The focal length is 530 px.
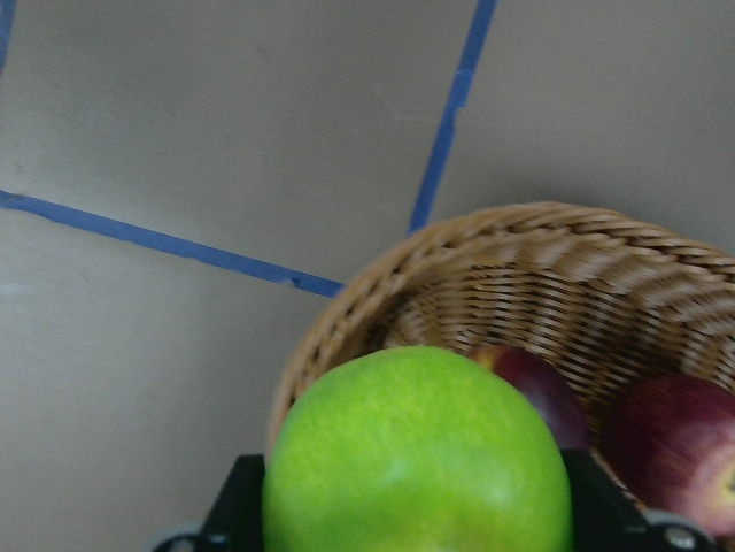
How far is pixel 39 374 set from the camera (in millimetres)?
308

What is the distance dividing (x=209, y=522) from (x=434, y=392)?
64 millimetres

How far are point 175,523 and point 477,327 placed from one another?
22.2 centimetres

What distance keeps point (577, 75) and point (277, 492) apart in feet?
0.877

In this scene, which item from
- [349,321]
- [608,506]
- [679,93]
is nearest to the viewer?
[608,506]

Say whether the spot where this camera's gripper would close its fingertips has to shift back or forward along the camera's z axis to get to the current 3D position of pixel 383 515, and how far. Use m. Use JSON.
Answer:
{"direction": "back", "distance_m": 0.030}

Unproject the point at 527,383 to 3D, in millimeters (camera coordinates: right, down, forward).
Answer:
(75, 50, 253)

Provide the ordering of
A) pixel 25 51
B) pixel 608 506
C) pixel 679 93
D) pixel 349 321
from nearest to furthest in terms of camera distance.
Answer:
1. pixel 608 506
2. pixel 349 321
3. pixel 25 51
4. pixel 679 93

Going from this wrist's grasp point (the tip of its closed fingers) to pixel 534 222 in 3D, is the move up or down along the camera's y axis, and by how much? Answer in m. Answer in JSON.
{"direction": "up", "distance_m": 0.082}

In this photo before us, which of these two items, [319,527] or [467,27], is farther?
[467,27]

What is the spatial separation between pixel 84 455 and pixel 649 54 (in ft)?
1.311

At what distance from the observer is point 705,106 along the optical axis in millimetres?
301

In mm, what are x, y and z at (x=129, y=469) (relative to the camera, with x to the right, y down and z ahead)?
(-145, 116, 322)

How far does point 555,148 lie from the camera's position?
0.301 metres

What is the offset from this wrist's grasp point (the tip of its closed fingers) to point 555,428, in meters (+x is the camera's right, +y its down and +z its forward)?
(0.074, 0.011, 0.085)

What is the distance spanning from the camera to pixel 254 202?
0.296 meters

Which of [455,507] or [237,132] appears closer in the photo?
[455,507]

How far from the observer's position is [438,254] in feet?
0.769

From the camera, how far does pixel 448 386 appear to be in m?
0.147

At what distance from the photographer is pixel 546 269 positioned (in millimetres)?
297

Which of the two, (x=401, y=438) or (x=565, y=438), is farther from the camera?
(x=565, y=438)

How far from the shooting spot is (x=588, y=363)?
1.026 ft

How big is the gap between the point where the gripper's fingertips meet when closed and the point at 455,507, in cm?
3.3

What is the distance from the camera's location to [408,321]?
30.1 centimetres

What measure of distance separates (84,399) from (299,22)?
0.245 meters

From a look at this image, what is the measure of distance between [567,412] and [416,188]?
0.141m

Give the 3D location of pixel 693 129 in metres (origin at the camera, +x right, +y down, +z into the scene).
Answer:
(0.185, -0.085, 0.303)
